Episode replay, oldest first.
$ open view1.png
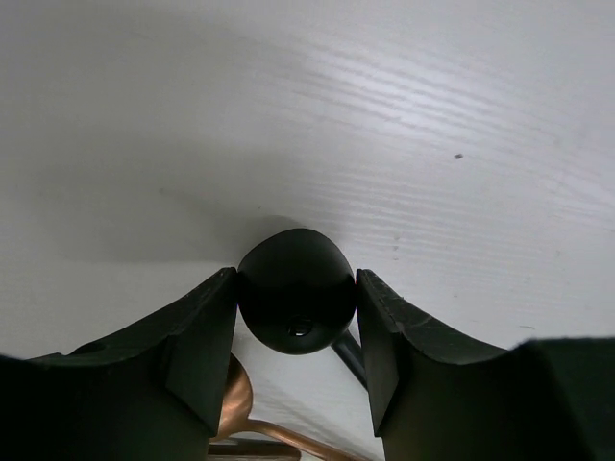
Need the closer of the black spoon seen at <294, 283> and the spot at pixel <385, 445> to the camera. the spot at pixel <385, 445>
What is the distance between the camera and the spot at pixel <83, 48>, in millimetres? 123 millimeters
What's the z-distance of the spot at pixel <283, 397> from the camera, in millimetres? 191 millimeters
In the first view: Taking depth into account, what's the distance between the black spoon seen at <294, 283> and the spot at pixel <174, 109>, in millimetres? 76 millimeters
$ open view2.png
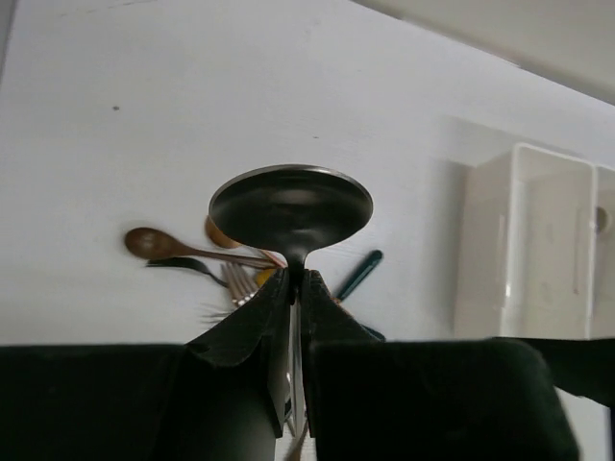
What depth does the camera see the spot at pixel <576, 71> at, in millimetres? 603 millimeters
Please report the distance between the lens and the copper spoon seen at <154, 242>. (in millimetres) 375 millimeters
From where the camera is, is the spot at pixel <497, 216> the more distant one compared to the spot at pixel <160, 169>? yes
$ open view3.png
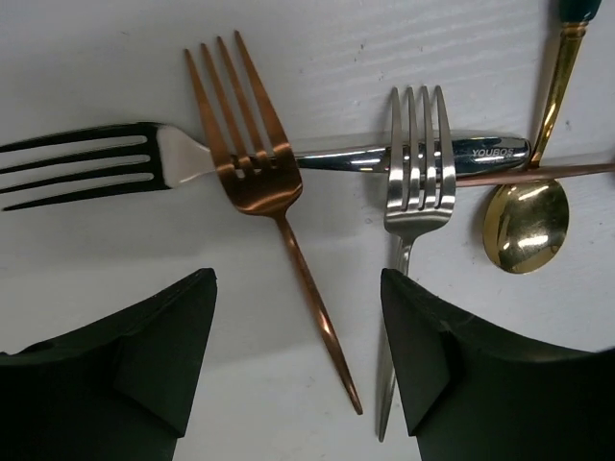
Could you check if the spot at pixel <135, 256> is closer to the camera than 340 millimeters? yes
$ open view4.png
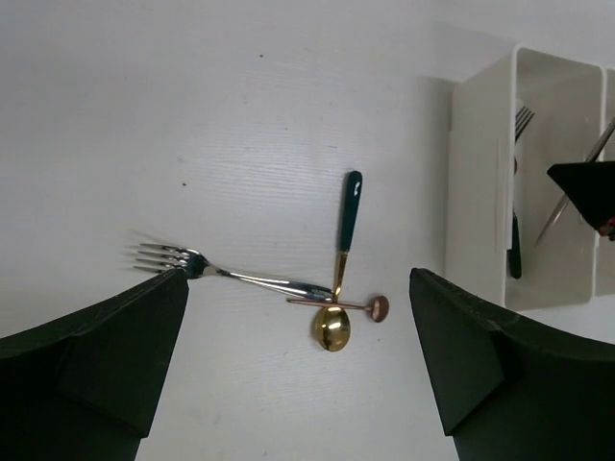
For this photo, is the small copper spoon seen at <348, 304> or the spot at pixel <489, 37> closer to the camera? the small copper spoon seen at <348, 304>
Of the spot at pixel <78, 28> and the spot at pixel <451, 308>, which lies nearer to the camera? the spot at pixel <451, 308>
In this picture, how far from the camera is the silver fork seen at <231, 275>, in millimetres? 347 millimeters
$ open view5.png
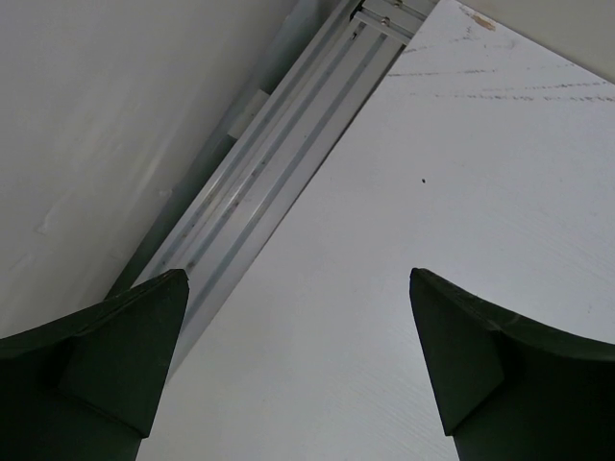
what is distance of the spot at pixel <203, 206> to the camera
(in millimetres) 424 millimeters
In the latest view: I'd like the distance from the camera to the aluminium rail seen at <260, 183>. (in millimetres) 418 millimeters
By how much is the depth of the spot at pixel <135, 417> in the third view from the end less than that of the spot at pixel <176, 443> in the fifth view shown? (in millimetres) 273 millimeters
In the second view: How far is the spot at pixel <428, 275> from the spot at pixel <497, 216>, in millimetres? 115 millimeters
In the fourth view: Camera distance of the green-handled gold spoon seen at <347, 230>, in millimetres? 386 millimeters
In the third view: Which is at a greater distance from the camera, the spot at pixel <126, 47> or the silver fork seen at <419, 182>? the silver fork seen at <419, 182>
